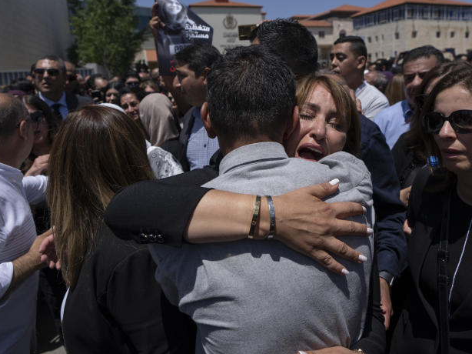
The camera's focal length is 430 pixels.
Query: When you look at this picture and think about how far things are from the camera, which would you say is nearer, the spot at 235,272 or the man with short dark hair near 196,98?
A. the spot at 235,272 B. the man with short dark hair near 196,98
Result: A.
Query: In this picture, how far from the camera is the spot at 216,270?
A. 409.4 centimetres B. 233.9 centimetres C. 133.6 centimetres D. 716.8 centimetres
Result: C.
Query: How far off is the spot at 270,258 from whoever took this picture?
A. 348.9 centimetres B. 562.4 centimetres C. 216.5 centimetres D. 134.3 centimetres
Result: D.
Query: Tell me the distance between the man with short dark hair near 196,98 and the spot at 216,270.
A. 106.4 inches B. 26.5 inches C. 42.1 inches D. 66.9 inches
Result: C.
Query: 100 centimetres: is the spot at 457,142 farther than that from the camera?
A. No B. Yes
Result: B.
